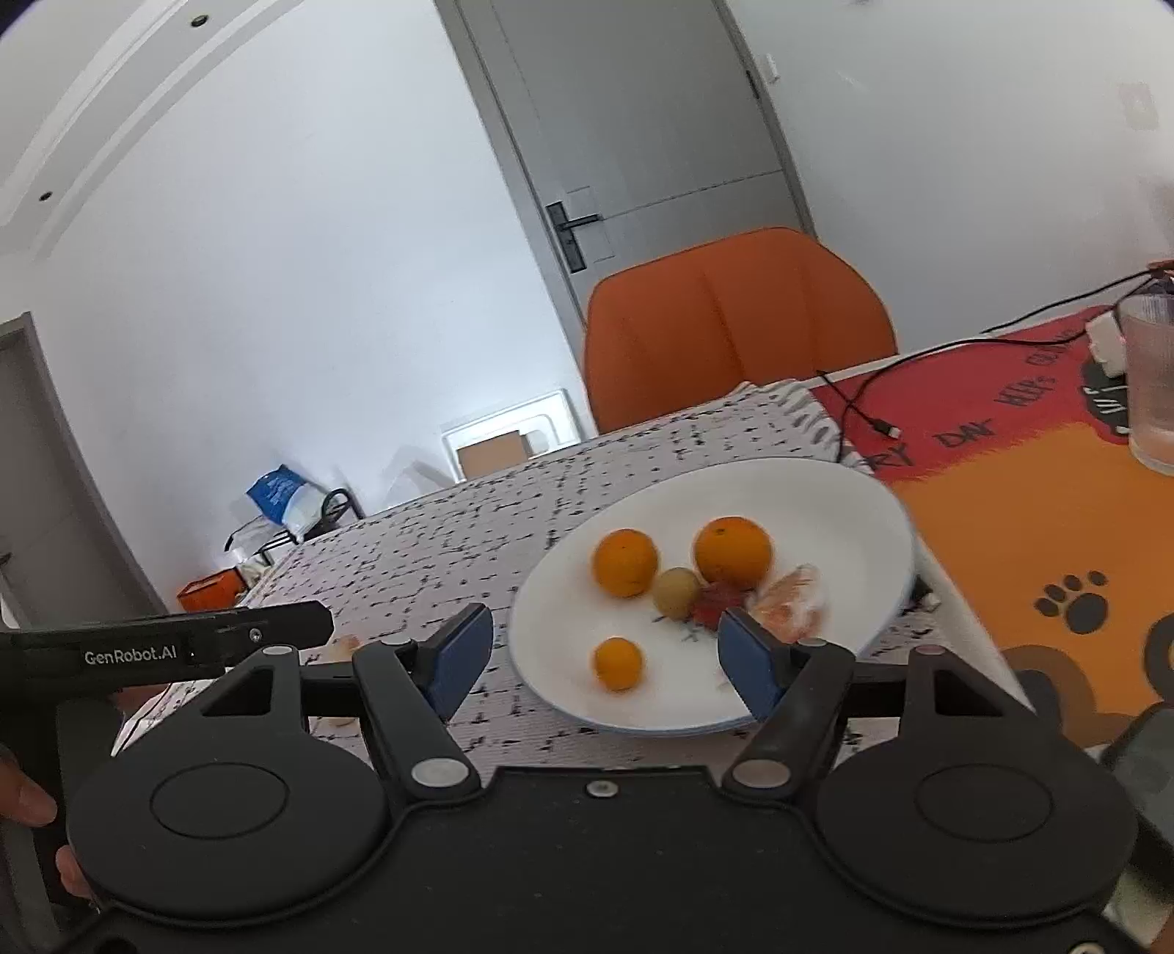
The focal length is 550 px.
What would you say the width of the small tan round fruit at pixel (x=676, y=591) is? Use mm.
The estimated width of the small tan round fruit at pixel (x=676, y=591) is 24 mm.
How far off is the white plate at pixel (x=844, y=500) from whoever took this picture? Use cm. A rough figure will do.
From where the picture was taken, the white plate at pixel (x=844, y=500) is about 28 cm away.
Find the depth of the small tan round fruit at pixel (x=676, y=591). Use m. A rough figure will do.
The camera sees the small tan round fruit at pixel (x=676, y=591) at a depth of 0.27 m.
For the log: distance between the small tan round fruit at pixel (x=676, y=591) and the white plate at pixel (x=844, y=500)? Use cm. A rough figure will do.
Between the small tan round fruit at pixel (x=676, y=591) and the white plate at pixel (x=844, y=500), the distance is 10 cm.
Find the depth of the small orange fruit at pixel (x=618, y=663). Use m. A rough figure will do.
From the lens, the small orange fruit at pixel (x=618, y=663) is about 0.24 m away.
